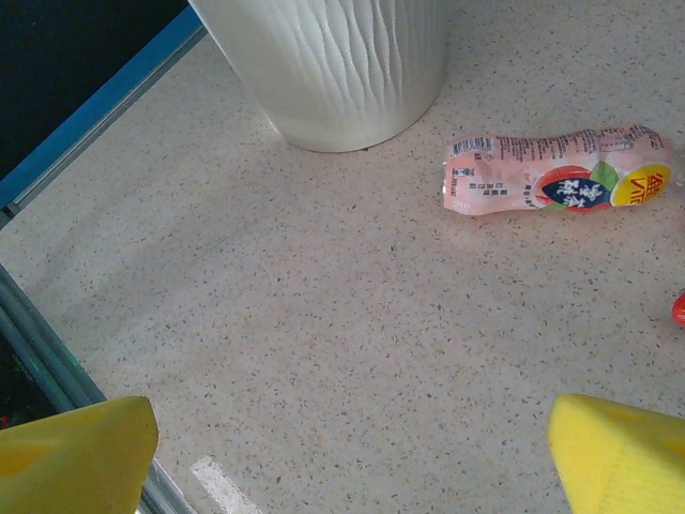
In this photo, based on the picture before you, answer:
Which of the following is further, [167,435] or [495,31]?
[495,31]

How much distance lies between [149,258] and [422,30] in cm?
35.8

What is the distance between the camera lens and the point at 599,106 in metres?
0.410

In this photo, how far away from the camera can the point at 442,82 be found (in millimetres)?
471

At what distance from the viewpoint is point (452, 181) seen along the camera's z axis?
34.9cm

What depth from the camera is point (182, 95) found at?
0.576 m

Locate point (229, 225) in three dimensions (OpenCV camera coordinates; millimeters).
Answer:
(-125, -39, 456)

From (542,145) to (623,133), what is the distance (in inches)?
2.31

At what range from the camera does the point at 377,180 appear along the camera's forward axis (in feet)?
1.428

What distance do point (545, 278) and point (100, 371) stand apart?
429mm

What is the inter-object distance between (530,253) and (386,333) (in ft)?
0.469

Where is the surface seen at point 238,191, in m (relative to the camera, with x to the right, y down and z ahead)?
(-0.120, -0.079, 0.475)

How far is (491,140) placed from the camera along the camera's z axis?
0.347m

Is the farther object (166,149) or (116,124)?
(116,124)

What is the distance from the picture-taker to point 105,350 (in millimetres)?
425

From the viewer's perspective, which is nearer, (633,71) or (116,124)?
(633,71)

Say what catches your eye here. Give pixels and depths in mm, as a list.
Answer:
- bin (332, 65): 334 mm
- pink-labelled bottle (557, 185): 332 mm

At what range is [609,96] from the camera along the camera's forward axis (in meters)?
0.411
